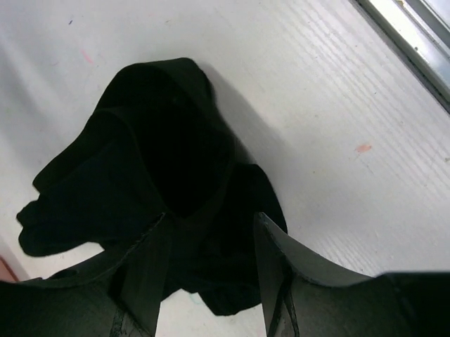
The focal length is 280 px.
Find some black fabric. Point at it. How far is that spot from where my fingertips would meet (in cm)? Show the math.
Where the fingertips would meet: pixel (214, 216), depth ≈ 14.8 cm
Black fabric: pixel (155, 140), depth ≈ 16.4 cm
Forward = object depth - fingertip depth = 16.4 - 14.8 = 1.6 cm
Right of the fingertips ≈ -3.6 cm
Down from the fingertips ≈ -4.3 cm
Straight-line distance = √(forward² + right² + down²) = √(1.6² + (-3.6)² + (-4.3)²) = 5.8 cm
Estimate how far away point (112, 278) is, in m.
0.067
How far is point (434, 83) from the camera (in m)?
0.159
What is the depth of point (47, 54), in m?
0.246
